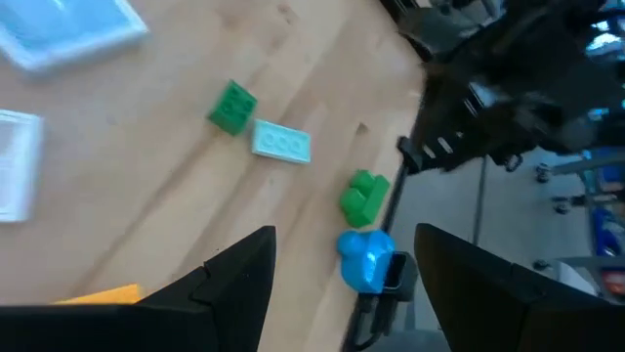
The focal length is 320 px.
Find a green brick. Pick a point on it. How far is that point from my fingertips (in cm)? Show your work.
Where the fingertips would meet: at (344, 234), depth: about 11.0 cm
Green brick: at (235, 106), depth: about 28.5 cm
Forward = object depth - fingertip depth = 28.5 - 11.0 = 17.5 cm
Right of the fingertips: about -8.2 cm
Down from the fingertips: about -8.5 cm
Distance = sqrt(forward^2 + right^2 + down^2) = sqrt(17.5^2 + (-8.2)^2 + (-8.5)^2) = 21.1 cm
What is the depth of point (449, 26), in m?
0.221
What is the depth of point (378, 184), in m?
0.370
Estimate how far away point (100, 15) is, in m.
0.229
